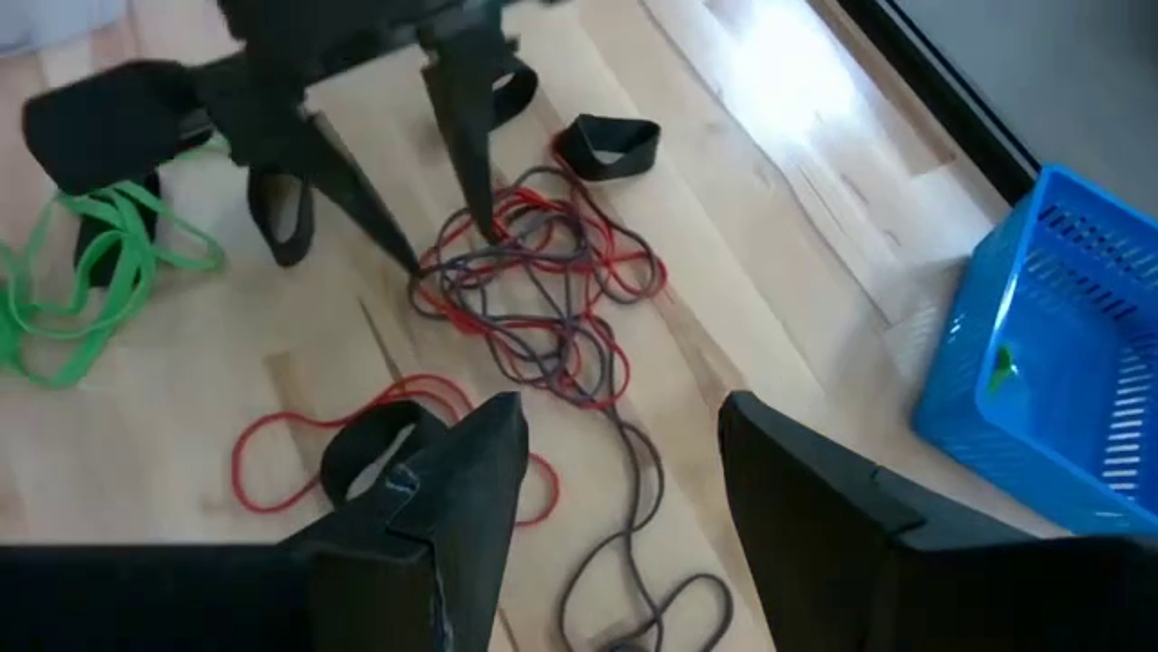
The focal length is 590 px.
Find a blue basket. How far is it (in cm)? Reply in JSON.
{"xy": [1035, 406], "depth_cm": 28.8}
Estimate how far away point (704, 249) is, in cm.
29.6
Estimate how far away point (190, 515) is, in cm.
21.2
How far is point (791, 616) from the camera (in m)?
0.08
